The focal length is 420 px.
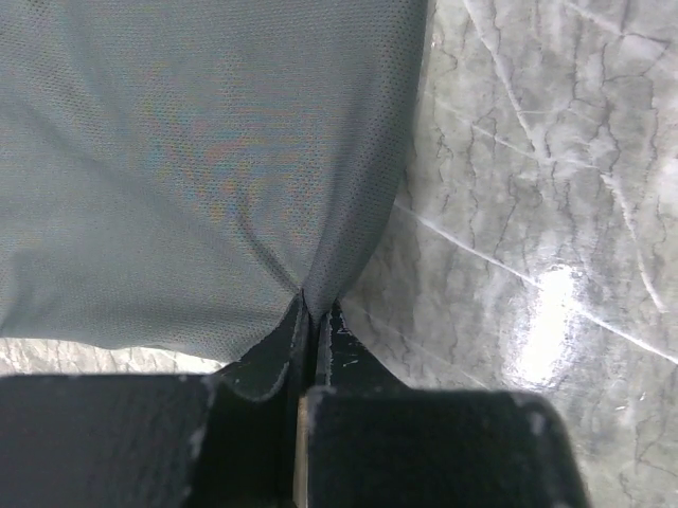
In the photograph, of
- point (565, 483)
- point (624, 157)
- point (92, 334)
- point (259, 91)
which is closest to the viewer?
point (565, 483)

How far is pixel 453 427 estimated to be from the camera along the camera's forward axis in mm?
31

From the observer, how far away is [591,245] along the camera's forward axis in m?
0.129

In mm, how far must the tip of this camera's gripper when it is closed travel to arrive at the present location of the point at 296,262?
18

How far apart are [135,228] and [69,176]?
3.6 centimetres

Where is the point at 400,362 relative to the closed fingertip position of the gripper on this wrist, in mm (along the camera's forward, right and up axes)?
(2, 29, -21)

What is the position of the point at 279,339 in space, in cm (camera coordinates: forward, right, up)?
(10.2, -1.4, -2.0)

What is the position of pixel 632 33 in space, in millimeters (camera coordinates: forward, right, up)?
(117, 84, 63)

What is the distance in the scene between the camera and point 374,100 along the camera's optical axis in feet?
0.435

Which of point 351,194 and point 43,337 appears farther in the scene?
point 43,337

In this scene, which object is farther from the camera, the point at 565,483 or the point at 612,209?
the point at 612,209

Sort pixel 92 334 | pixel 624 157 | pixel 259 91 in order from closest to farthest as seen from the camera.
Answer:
pixel 624 157 → pixel 259 91 → pixel 92 334

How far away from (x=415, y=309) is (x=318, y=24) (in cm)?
10.1

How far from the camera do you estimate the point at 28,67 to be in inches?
6.32

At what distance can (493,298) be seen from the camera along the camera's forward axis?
0.140 m

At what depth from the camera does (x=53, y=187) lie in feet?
0.554

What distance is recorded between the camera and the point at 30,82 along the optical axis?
0.531ft

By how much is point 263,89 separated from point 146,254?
79mm

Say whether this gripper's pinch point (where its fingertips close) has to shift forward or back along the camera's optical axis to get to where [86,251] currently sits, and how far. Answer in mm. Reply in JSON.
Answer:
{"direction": "forward", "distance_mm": 21}

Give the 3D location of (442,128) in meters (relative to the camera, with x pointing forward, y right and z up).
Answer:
(0.133, 0.034, 0.041)

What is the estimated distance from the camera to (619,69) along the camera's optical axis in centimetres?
11.9

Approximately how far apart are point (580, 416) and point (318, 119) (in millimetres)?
135

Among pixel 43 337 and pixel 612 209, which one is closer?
pixel 612 209

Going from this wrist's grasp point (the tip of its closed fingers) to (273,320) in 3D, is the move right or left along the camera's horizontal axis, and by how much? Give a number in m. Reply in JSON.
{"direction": "left", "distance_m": 0.018}

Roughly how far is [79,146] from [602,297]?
198 mm

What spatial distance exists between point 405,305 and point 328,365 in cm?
6.7

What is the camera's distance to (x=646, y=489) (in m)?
0.139
